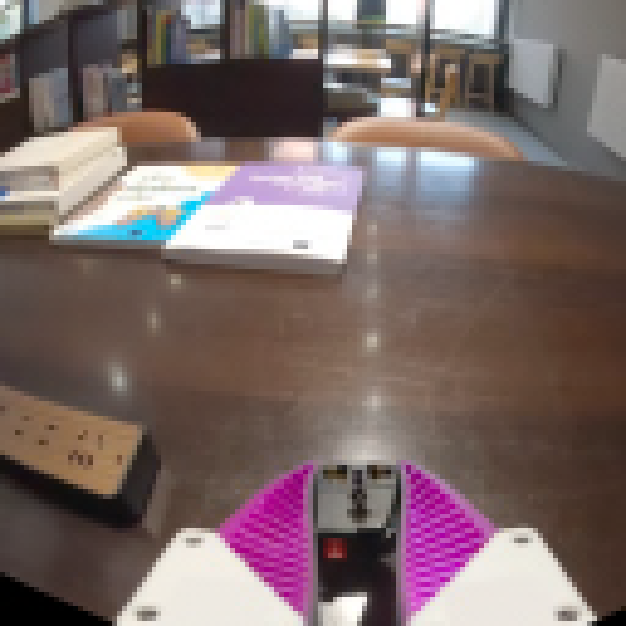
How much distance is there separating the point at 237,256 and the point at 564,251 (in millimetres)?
396

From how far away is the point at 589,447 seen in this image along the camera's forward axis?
253 mm

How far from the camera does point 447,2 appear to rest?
14.869ft

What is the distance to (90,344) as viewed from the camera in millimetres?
343

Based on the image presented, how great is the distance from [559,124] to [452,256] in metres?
4.256

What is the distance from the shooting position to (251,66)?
56.36 inches

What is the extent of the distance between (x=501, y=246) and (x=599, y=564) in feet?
1.242

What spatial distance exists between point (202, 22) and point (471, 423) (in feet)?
21.595

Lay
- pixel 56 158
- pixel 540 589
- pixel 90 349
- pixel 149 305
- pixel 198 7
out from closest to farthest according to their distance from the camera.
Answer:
pixel 540 589
pixel 90 349
pixel 149 305
pixel 56 158
pixel 198 7

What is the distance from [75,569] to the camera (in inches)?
7.47

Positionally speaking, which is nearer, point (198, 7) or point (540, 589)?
point (540, 589)

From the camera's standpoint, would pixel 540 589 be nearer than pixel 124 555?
Yes

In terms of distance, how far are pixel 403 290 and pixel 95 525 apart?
12.99 inches

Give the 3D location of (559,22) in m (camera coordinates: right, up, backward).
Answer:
(2.487, 3.025, -3.086)

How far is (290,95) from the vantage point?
148.2 centimetres

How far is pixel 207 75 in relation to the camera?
4.864ft

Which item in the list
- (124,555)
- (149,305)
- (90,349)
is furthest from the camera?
(149,305)

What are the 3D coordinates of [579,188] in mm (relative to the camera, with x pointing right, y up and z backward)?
(489, 230, -657)

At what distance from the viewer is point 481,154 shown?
2.652ft

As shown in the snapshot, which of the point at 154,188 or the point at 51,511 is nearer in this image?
the point at 51,511

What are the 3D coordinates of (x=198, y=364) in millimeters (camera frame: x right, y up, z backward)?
(-91, -41, -329)

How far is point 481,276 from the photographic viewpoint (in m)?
0.422

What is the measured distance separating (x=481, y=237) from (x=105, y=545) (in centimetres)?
49.8
